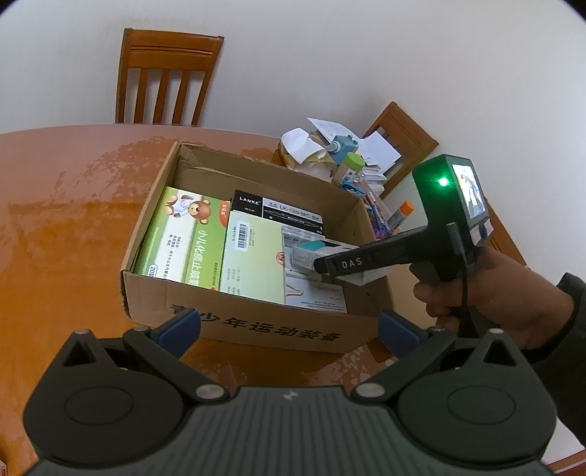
Between the point at x=139, y=66 and the point at x=240, y=147, the one lying at greater depth is the point at x=139, y=66.
The camera sees the point at x=152, y=253 at a depth of 24.6 cm.
Relative to the camera, the point at x=359, y=97 sits at a depth of 118.4 cm.
Measured in 3D, the distance from the point at x=353, y=216 to the point at x=359, y=97 is 106.6 cm.
The point at x=197, y=175 sits 36.3 cm from the camera.
Of the point at x=353, y=216 and the point at x=366, y=78, the one with the larger depth is the point at x=366, y=78.
